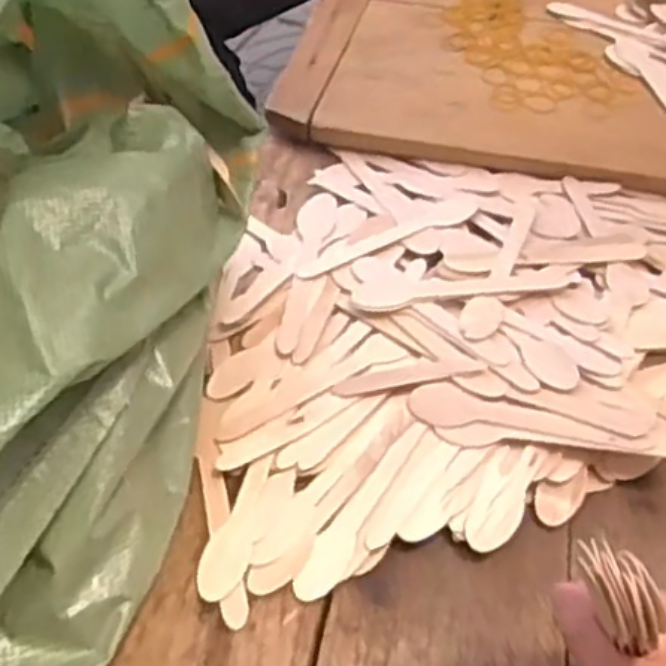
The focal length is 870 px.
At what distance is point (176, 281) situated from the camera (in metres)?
0.499

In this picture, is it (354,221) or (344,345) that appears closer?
(344,345)

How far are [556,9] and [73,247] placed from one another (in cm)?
61.1

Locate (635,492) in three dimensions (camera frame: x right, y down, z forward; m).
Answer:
(0.189, 0.097, 0.540)

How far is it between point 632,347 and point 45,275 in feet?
1.192

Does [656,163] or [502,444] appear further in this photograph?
[656,163]

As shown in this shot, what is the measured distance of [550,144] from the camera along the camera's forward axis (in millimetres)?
718

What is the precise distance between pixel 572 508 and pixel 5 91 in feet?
1.469

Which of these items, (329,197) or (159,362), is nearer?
(159,362)

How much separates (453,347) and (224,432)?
6.22 inches

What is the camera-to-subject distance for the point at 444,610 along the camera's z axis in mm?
513

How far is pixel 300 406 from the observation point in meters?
0.599

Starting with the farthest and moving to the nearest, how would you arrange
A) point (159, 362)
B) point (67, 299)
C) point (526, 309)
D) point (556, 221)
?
1. point (556, 221)
2. point (526, 309)
3. point (159, 362)
4. point (67, 299)

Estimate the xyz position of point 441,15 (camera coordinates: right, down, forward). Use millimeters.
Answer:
(109, -321, 839)

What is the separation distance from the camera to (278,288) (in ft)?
2.163

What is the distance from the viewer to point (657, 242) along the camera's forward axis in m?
0.655

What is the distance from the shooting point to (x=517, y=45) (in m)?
0.815

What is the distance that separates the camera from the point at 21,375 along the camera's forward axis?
0.415 metres

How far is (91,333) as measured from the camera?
1.424 feet

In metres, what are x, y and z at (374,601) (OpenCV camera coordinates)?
(0.027, 0.148, 0.525)

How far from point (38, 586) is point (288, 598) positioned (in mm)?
135

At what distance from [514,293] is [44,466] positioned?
320 millimetres

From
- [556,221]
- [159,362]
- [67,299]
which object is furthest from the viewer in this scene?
[556,221]
